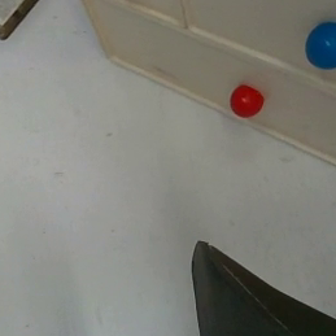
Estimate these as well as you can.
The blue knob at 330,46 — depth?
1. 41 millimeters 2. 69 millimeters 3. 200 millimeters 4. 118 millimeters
3

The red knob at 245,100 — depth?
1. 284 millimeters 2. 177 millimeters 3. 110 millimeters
1

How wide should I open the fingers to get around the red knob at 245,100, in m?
0.018 meters.

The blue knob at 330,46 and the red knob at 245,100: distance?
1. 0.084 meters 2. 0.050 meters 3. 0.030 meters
1

